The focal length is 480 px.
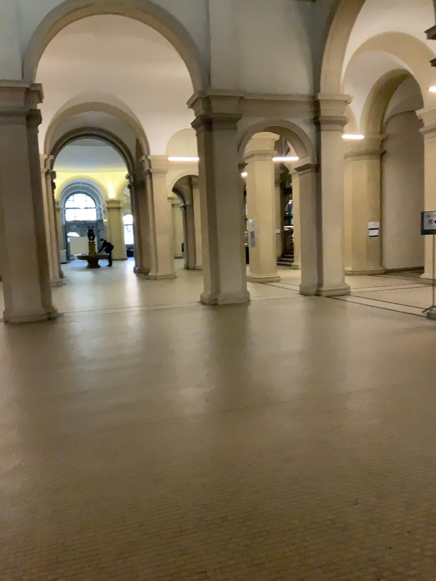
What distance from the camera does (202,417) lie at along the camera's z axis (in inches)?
160

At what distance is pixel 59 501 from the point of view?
2850 mm

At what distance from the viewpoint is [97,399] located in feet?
15.0

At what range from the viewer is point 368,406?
4152 mm

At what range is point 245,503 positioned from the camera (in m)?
2.76

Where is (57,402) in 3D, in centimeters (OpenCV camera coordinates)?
(-151, 111, 455)

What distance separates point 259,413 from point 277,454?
0.77 meters

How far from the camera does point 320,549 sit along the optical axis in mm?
2355

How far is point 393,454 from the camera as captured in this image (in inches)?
130

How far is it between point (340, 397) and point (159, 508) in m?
2.22

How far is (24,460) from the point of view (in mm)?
3398

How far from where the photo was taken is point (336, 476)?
3.02 metres

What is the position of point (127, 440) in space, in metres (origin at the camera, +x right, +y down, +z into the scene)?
(-0.68, 1.19, 3.66)

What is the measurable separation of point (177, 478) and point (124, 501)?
38cm

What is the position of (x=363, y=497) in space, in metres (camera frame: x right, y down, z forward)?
(0.84, 1.23, 2.78)
